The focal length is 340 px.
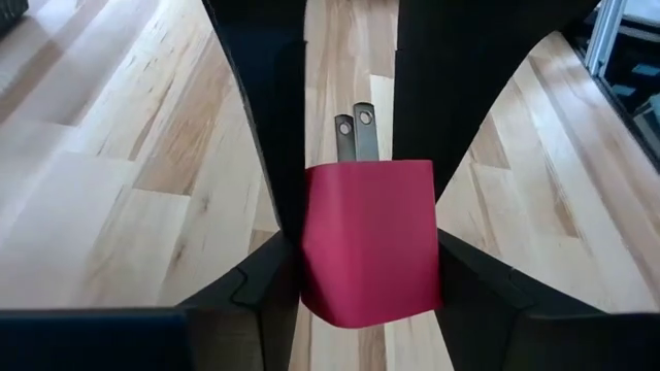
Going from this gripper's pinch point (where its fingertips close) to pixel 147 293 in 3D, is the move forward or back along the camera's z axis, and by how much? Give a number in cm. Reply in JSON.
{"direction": "forward", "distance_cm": 8.5}

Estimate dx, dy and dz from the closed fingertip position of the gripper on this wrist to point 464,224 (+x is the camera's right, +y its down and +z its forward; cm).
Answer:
(9.9, 1.0, 16.4)

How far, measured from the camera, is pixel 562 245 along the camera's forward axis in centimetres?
28.2

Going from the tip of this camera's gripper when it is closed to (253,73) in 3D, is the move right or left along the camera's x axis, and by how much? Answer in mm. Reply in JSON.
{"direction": "left", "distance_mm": 26}

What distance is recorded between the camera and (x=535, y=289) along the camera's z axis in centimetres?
6.6

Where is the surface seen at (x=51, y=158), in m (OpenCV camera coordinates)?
(-0.197, -0.021, 0.232)

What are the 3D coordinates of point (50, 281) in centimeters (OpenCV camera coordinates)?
(-16.0, 5.3, 18.7)

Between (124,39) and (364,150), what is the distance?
33.8cm

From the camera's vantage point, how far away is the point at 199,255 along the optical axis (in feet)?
0.703

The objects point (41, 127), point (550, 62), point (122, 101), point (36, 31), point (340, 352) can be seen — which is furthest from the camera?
point (550, 62)

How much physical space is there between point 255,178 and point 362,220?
191 millimetres

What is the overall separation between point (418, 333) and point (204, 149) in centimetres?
20.5

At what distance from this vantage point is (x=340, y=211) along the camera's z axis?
78 millimetres

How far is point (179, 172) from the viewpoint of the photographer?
0.810 ft

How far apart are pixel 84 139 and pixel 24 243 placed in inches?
3.35

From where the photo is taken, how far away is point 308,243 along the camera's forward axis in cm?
8.6

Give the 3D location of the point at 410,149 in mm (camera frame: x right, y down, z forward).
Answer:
(22, -11, 94)

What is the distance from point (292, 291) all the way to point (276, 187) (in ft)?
0.090

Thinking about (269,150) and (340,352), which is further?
(340,352)

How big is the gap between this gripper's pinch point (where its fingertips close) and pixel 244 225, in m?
0.142

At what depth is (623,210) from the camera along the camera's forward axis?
324 millimetres

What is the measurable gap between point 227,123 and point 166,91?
6.5 cm

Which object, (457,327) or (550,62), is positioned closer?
(457,327)

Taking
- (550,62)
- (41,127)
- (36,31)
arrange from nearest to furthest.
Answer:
1. (41,127)
2. (36,31)
3. (550,62)

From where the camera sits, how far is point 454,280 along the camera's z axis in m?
0.081

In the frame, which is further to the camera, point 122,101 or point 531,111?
point 531,111

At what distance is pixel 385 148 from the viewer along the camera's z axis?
307 millimetres
